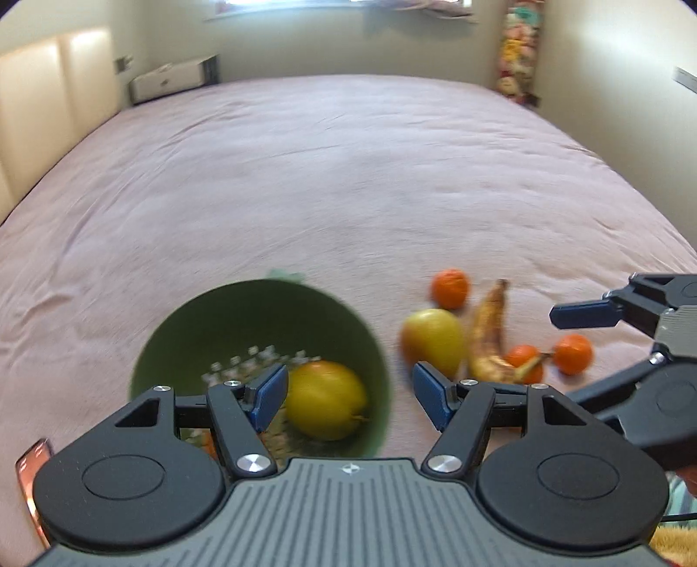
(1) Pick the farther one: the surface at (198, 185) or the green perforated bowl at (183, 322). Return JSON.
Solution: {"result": "surface at (198, 185)"}
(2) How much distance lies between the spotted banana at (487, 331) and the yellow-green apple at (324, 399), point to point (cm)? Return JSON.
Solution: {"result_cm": 18.1}
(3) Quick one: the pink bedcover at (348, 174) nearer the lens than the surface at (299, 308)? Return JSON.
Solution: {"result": false}
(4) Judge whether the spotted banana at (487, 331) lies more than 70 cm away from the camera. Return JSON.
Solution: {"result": false}
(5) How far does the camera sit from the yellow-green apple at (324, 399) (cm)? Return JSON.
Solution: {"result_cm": 23.3}
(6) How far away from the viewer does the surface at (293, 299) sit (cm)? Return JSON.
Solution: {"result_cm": 28.4}
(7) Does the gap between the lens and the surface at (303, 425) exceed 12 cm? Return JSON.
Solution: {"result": true}
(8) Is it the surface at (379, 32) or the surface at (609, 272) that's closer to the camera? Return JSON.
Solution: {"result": "surface at (609, 272)"}
